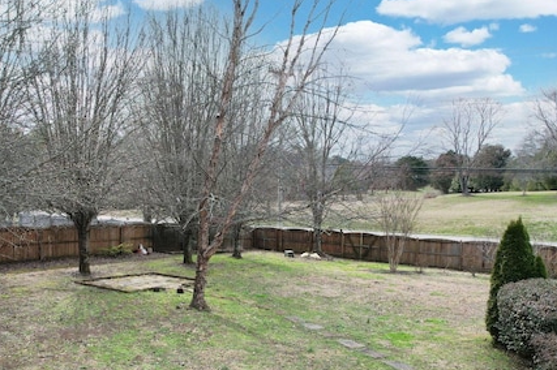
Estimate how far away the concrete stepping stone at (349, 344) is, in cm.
768.8
